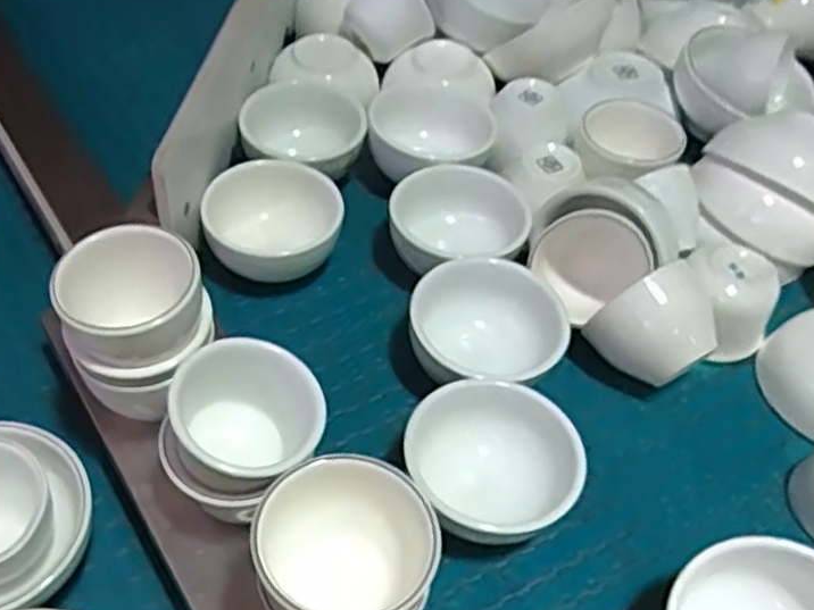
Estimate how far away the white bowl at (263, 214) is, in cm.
59.9
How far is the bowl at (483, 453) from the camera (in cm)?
47.8
